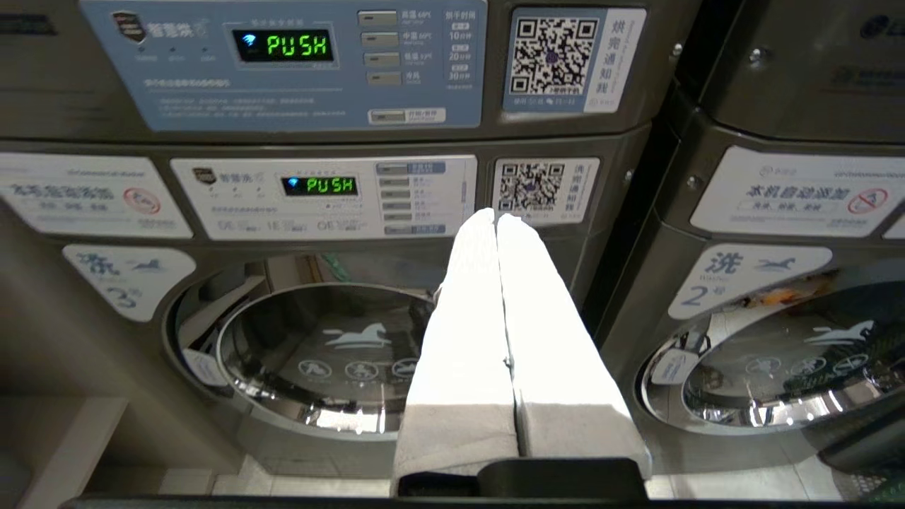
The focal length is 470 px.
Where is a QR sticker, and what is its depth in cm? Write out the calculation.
Pixel: (554, 39)
Edge pixels: (512, 54), (590, 57)
Size in pixels = √((590 − 512)² + (57 − 54)²) = 78 px
Physical size ≈ 6.2 cm
Distance from the camera = focal length × physical size / size in pixels = 470 × 6.2 / 78 = 37.4 cm
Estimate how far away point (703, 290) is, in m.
0.59
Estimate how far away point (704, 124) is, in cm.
45.1
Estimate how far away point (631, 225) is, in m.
0.61
